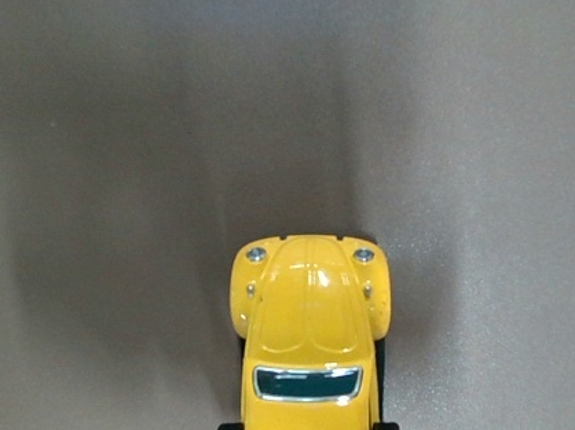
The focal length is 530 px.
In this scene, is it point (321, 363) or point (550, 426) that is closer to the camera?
point (321, 363)

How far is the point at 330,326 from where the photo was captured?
0.443 feet

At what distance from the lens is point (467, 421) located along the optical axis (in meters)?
0.165

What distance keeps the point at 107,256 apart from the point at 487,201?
0.119 meters

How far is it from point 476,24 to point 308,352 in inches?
4.21

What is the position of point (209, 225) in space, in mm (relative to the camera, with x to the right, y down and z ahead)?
(-23, 4, 167)

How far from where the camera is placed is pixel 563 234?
0.158 meters

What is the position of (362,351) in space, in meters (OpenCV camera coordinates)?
(0.019, 0.035, 0.135)

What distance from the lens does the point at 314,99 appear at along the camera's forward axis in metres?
0.162

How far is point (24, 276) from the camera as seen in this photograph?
0.174 meters

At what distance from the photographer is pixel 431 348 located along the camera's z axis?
16.4 cm

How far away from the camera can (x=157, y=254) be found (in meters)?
0.170

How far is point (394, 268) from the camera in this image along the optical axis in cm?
16.3

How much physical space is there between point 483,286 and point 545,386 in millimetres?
40

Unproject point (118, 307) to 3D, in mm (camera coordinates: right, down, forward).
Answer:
(-53, 29, 172)

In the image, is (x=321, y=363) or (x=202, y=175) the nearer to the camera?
(x=321, y=363)

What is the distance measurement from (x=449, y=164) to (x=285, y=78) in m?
0.055

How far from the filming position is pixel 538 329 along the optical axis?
16.1 cm

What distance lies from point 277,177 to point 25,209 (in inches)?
3.07

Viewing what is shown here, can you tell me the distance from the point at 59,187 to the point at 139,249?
0.030 m

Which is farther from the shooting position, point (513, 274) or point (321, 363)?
point (513, 274)
